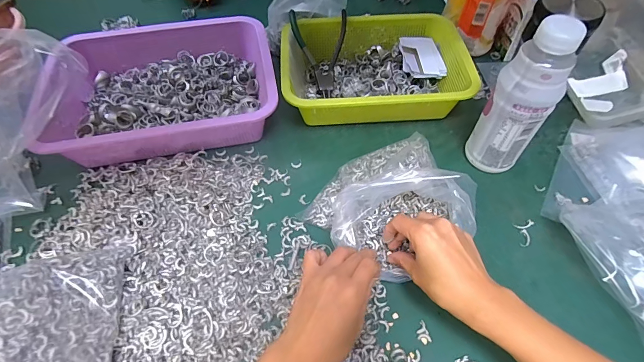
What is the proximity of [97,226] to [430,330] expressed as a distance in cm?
38.3

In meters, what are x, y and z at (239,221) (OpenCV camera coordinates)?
(-0.100, 0.050, 0.426)

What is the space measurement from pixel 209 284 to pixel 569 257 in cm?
39.9

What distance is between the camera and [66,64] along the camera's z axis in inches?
16.31

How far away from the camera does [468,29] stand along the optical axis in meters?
0.588

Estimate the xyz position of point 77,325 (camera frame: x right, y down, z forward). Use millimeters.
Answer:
(-228, 135, 326)

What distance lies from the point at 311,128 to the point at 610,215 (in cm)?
39.6

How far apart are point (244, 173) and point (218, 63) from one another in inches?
7.90

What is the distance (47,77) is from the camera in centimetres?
40.7

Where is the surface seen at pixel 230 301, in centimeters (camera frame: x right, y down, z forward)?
(-9.4, 12.3, 35.7)

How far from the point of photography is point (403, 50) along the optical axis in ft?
1.785

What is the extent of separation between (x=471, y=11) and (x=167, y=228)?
1.841 ft

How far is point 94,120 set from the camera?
478 mm

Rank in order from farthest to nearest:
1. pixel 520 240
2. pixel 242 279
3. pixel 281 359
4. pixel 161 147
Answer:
pixel 161 147 > pixel 520 240 > pixel 242 279 > pixel 281 359

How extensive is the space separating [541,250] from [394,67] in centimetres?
34.3

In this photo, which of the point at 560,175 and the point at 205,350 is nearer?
the point at 205,350

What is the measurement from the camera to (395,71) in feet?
1.838

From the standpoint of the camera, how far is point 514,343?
272 millimetres

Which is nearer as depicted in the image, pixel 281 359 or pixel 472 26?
pixel 281 359

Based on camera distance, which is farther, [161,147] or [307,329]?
[161,147]

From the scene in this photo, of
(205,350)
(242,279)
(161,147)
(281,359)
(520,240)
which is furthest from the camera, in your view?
(161,147)

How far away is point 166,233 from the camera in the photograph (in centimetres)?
41.5

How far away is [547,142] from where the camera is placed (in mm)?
502
